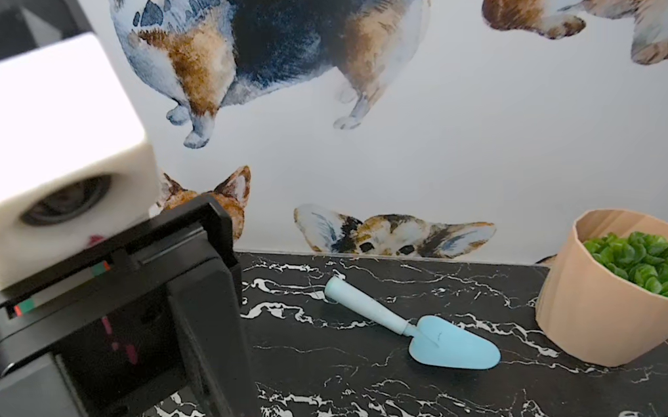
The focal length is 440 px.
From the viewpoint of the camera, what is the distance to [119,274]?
0.12m

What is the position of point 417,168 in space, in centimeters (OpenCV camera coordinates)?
(10.0, -4.4, 62.3)

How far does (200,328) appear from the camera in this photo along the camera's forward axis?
120 mm

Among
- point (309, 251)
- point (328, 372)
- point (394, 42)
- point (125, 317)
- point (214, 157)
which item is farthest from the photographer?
point (309, 251)

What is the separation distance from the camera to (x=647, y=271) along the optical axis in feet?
1.66

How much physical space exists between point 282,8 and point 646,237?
1.426 feet

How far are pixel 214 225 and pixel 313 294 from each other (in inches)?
16.73

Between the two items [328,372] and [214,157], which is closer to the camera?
[328,372]

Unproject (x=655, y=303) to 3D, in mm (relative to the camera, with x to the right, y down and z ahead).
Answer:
(286, 87, 476)

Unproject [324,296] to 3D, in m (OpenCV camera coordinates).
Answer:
(-0.015, 0.105, 0.560)

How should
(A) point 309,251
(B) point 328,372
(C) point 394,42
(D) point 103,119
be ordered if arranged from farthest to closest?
1. (A) point 309,251
2. (C) point 394,42
3. (B) point 328,372
4. (D) point 103,119

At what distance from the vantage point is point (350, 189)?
628mm

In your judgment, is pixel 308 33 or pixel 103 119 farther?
pixel 308 33

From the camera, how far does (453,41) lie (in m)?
0.54

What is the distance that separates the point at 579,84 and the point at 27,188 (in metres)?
0.62

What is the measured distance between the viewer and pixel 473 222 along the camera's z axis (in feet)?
2.25

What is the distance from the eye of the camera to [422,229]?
0.68m

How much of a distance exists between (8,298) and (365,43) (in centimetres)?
47.1

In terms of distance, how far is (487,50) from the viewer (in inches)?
21.66

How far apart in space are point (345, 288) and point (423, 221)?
185 millimetres

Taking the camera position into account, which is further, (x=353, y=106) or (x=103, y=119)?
(x=353, y=106)

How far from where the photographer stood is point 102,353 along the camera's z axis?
0.386ft

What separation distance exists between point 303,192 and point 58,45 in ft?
1.83
